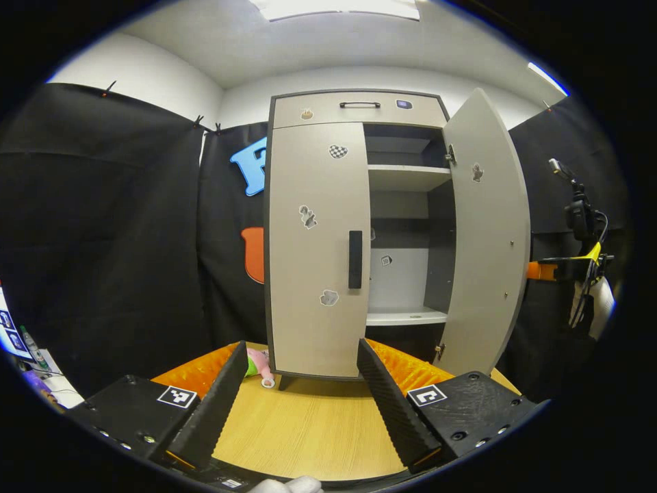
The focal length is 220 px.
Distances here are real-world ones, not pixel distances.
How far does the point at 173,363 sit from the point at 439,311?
1163 mm

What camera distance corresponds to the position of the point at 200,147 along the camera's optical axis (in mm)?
900

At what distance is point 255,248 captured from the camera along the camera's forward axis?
98.4 cm

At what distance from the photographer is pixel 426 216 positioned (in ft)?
2.456

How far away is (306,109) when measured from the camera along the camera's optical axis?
0.505m

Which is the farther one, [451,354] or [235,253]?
[235,253]

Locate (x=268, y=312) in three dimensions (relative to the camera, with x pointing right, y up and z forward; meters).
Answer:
(-0.156, -0.200, 0.541)

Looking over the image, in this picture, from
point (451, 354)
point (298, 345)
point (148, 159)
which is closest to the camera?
point (451, 354)

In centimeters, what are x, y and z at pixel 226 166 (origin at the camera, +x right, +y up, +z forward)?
(-51.8, 48.1, 98.1)

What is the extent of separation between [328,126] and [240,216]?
2.208 feet

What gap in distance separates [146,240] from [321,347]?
0.816m

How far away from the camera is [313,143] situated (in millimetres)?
505

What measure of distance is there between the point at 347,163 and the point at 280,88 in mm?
1357

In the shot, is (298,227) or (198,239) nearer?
(298,227)

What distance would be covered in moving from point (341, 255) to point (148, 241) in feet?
2.595

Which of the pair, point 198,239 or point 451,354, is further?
point 198,239

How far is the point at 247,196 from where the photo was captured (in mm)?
984

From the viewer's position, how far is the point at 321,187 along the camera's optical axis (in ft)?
1.658

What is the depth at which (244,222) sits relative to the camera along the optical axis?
0.983m

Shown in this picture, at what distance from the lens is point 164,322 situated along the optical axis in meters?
0.722

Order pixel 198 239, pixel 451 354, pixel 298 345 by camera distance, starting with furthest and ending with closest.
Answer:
pixel 198 239 → pixel 298 345 → pixel 451 354

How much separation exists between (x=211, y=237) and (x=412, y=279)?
0.940 m

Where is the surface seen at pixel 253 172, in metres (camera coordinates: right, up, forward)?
(-0.357, 0.410, 0.967)
